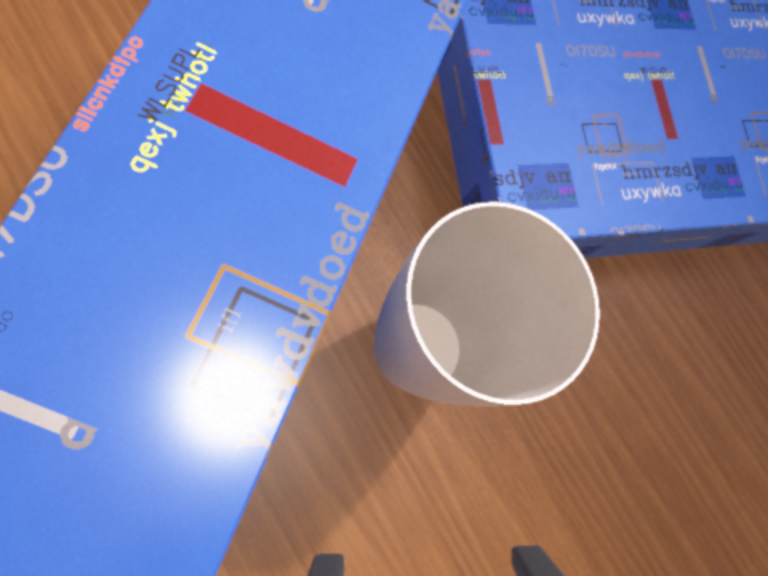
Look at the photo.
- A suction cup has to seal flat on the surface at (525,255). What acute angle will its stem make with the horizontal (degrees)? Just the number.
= 3
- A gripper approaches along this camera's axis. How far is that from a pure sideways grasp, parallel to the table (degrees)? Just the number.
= 70
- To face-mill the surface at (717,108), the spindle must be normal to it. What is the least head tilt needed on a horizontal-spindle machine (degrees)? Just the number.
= 90
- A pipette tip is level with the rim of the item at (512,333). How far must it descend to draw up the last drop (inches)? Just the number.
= 4
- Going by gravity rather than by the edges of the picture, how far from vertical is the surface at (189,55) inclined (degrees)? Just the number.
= 90
